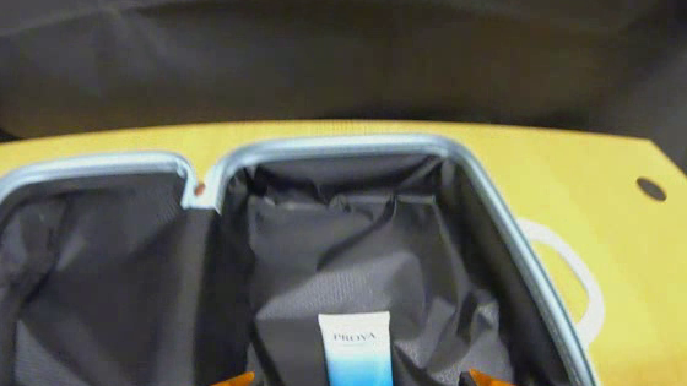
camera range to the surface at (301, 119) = 48.9 cm
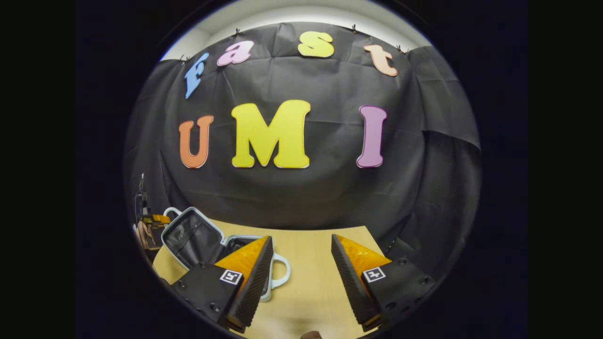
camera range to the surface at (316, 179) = 64.9 cm
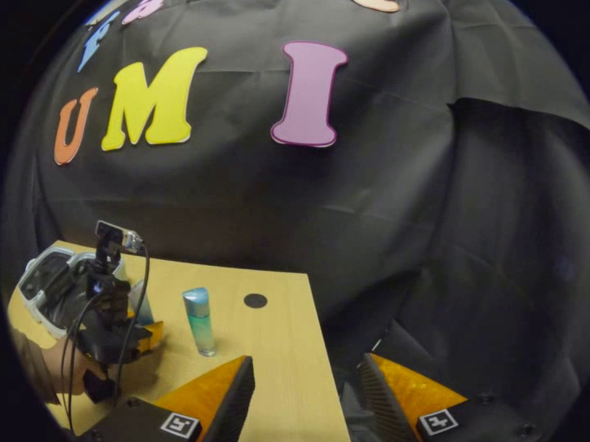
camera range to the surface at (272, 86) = 55.0 cm
